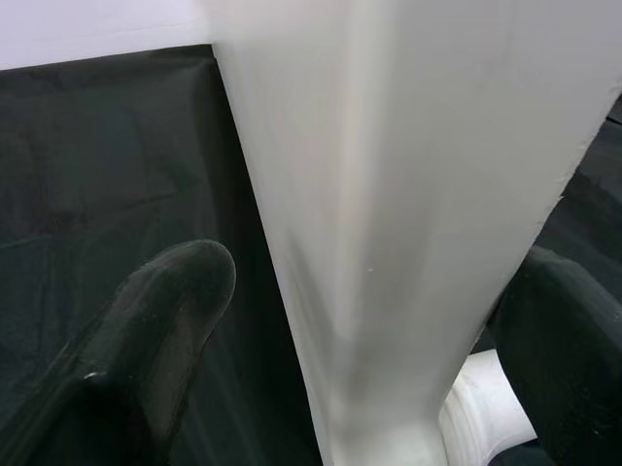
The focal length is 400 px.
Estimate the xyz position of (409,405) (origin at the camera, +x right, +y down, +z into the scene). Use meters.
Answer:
(0.026, 0.047, 0.108)

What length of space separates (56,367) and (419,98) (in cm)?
6.3

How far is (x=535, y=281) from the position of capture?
0.071m

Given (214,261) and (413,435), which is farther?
(413,435)

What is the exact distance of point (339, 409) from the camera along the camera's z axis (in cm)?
11.0

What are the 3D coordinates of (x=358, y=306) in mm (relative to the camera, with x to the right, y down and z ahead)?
(8, 14, 75)

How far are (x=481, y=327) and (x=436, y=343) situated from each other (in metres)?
0.011

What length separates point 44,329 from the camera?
257 mm

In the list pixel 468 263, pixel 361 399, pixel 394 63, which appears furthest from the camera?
pixel 361 399

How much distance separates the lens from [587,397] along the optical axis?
0.202 ft

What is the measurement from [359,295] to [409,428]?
2.77 inches

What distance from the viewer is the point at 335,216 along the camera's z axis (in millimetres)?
69

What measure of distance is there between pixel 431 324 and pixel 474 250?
0.021 m

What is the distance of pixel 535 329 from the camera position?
0.234 feet

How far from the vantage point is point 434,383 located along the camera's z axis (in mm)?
100

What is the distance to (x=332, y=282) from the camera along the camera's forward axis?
79 mm

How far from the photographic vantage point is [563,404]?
6.7cm

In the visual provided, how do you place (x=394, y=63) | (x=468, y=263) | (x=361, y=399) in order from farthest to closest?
1. (x=361, y=399)
2. (x=468, y=263)
3. (x=394, y=63)

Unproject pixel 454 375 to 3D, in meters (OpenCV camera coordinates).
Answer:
(0.036, 0.037, 0.101)

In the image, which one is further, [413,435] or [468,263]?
[413,435]

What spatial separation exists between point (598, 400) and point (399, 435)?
0.241 feet

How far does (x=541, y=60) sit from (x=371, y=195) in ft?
0.091
